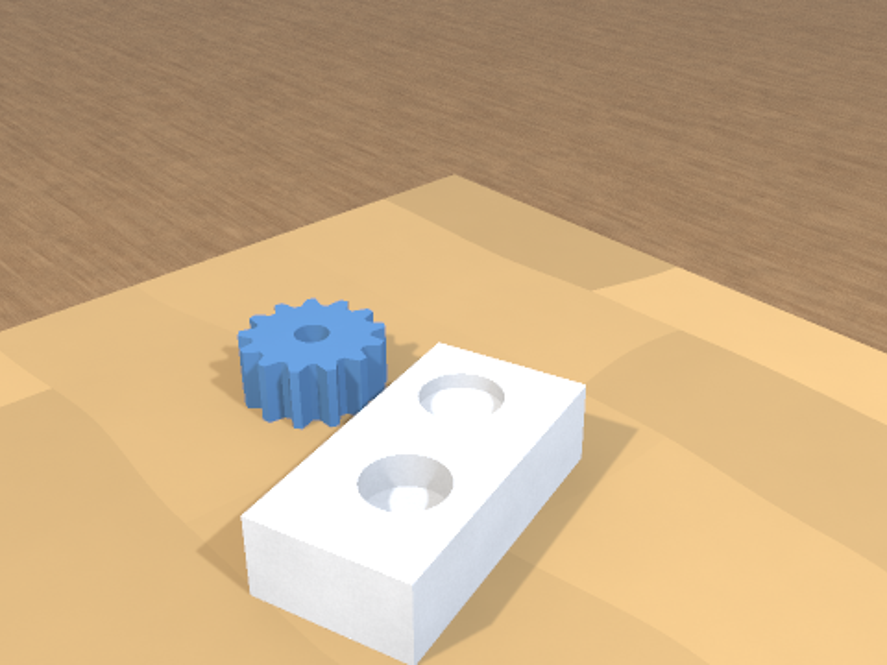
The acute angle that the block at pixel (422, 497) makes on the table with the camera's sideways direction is 60 deg.
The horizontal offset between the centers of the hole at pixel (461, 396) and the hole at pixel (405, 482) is 4 cm.
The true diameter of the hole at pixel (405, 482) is 2 cm.
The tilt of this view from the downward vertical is 60 deg.
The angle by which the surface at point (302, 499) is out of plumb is 90 deg.
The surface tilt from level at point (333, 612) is 90 deg.
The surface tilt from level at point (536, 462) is 90 deg.
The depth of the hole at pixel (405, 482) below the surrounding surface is 1 cm.
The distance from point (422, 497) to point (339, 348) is 6 cm.
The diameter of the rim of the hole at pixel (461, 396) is 2 cm.
